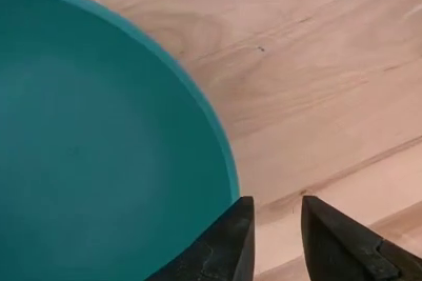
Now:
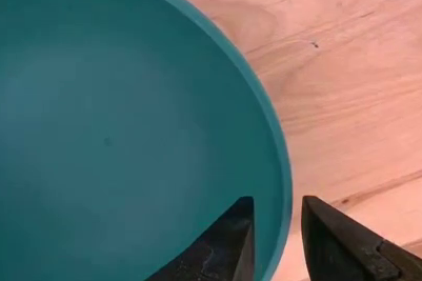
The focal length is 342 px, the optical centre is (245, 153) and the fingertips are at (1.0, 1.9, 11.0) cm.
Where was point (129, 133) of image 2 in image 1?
[94, 141]
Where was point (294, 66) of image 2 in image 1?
[244, 69]
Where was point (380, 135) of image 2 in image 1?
[332, 128]
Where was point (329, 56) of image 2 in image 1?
[276, 58]
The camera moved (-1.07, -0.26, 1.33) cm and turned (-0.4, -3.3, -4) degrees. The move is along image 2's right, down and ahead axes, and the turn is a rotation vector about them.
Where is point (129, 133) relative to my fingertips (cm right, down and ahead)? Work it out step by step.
Match in image 1: (94, 141)
Lens distortion: small, but the shift is too small to rely on once the turn is undone
Estimated depth ≈ 16.9 cm
Right of the camera = (x - centre x) · depth / focal length = (129 - 245) · 16.9 / 342 = -5.7 cm
Down from the camera = (y - centre y) · depth / focal length = (133 - 153) · 16.9 / 342 = -1.0 cm
Offset = (right, down, depth) - fingertips = (-5.7, -1.0, 16.9) - (1.0, 1.9, 11.0) = (-6.7, -2.9, 5.9) cm
Between the fingers? no
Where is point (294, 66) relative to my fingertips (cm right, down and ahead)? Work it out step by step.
Match in image 1: (244, 69)
Lens distortion: small
With the camera's turn undone = (244, 69) rotated by (0.4, 3.3, 4) degrees = (270, 67)
Shift in x = 270 - 294 = -24 px
Pixels from centre = 270 - 245 = 25 px
Depth = (focal length · move right - pixels from centre · move ahead) / shift = (342 · (-1.07) - 25 · 1.33) / (-24) = (-365.94 - 33.25) / (-24) = -399.19 / (-24) = 16.6 cm
Right of the camera = (x - centre x) · depth / focal length = (294 - 245) · 16.6 / 342 = 2.4 cm
Down from the camera = (y - centre y) · depth / focal length = (66 - 153) · 16.6 / 342 = -4.2 cm
Offset = (right, down, depth) - fingertips = (2.4, -4.2, 16.6) - (1.0, 1.9, 11.0) = (1.4, -6.1, 5.6) cm
Between the fingers? no
